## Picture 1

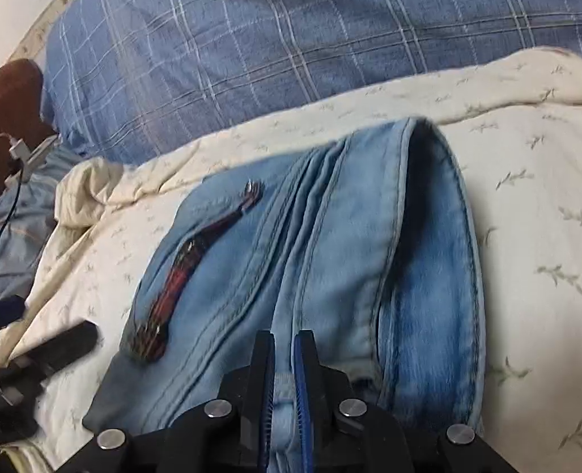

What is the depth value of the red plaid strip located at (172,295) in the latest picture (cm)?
17.8cm
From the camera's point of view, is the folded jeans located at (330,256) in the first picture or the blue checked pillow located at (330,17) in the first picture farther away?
the blue checked pillow
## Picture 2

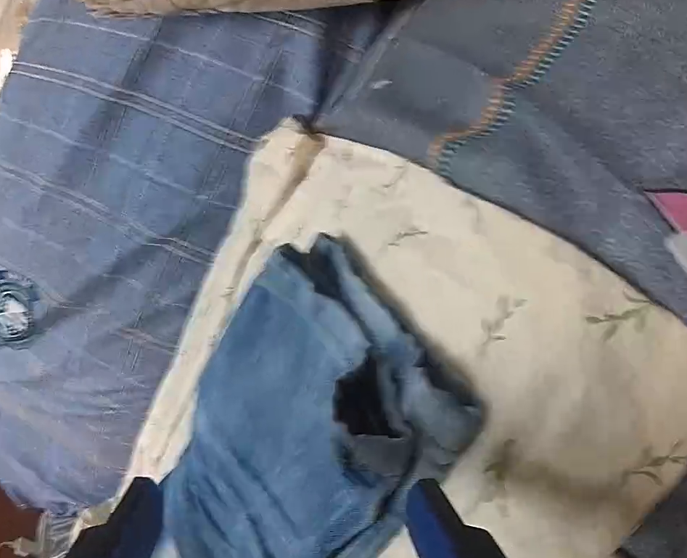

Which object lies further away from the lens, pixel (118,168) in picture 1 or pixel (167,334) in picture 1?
pixel (118,168) in picture 1
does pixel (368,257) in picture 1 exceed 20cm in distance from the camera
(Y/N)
N
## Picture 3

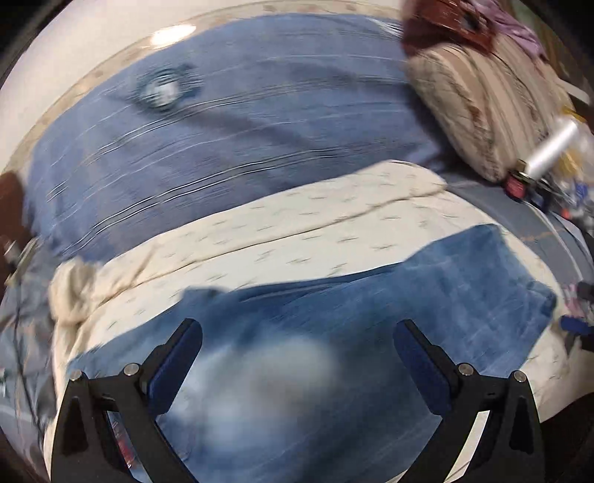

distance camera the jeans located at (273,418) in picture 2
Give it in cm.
23.9cm
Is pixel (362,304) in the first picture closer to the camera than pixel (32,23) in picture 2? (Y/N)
Y
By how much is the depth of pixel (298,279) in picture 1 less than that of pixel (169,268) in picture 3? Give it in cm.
17.9cm
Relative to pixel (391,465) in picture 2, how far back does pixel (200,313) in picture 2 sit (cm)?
36.0cm
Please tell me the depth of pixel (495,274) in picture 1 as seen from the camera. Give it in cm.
15.9cm
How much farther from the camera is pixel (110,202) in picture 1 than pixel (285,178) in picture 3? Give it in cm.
11.4cm
